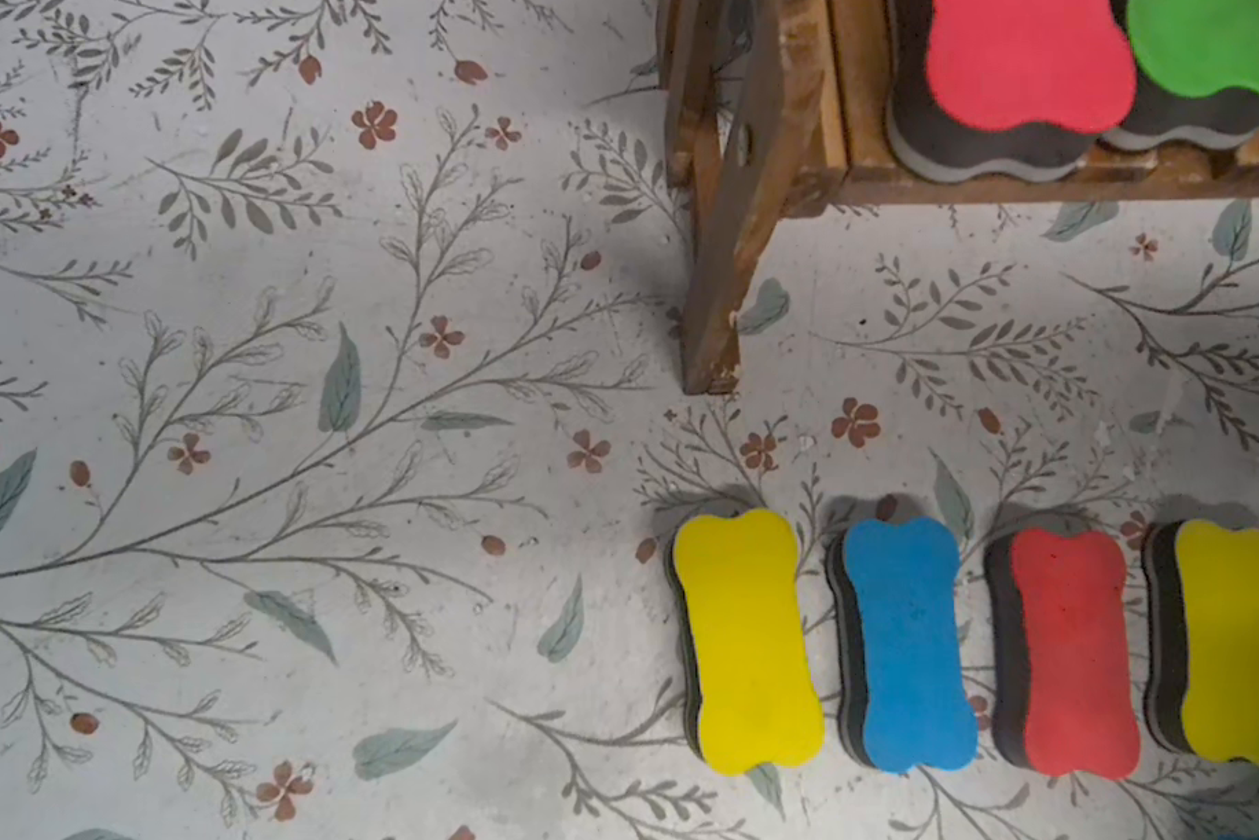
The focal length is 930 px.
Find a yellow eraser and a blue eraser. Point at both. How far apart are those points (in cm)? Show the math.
Yellow eraser: pixel (733, 554), depth ≈ 28.4 cm
Blue eraser: pixel (907, 719), depth ≈ 27.8 cm
Offset across the image ≈ 6.9 cm
Depth offset = 28.4 - 27.8 = 0.6 cm
Total distance = √(offset across the image² + depth offset²) = √(6.9² + 0.6²) = 6.9 cm
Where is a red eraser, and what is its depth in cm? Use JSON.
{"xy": [1026, 39], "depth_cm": 15.9}
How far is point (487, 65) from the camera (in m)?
0.341
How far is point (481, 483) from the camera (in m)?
0.303
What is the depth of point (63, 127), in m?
0.320
